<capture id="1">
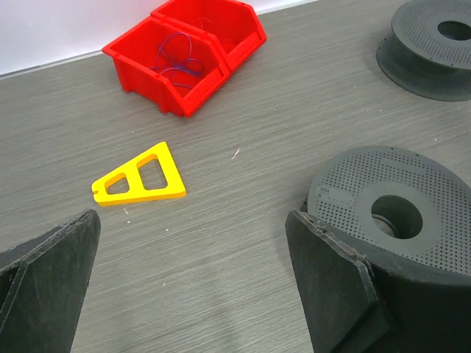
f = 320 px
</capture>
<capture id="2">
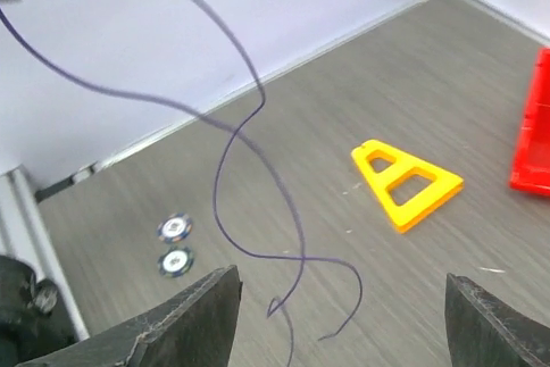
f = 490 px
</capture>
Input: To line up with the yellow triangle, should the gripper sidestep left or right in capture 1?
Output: left
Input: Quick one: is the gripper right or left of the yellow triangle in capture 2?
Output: left
